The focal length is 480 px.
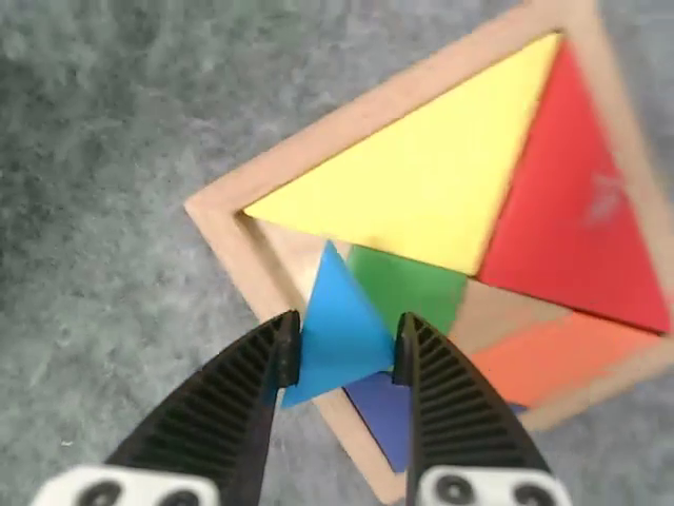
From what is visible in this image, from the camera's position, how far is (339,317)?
0.119 metres

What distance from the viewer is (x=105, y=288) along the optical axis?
14.2 cm

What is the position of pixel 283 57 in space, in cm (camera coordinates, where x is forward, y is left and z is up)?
(13.0, 1.3, 5.1)

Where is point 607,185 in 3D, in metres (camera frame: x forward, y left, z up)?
(0.138, -0.079, 0.018)

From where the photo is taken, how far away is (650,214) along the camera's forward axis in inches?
5.53

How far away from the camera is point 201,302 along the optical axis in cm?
14.6

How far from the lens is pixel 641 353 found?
0.505ft

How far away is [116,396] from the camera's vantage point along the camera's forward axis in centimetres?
15.2

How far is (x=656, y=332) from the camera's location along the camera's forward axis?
155mm

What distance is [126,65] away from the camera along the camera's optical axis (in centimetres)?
12.7

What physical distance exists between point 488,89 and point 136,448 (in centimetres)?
11.9

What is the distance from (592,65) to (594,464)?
0.141 meters

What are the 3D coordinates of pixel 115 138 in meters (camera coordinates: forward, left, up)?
(0.131, 0.059, 0.030)

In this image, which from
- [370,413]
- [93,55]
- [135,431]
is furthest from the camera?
[370,413]

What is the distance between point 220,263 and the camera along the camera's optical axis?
0.143 m

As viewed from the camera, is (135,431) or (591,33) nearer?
(135,431)

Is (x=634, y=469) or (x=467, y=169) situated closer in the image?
(x=467, y=169)

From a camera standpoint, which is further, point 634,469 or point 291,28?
point 634,469

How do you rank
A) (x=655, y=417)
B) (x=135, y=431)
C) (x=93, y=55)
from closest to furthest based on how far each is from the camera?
(x=135, y=431) → (x=93, y=55) → (x=655, y=417)

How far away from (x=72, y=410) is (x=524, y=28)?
174mm

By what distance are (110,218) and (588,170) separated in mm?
137
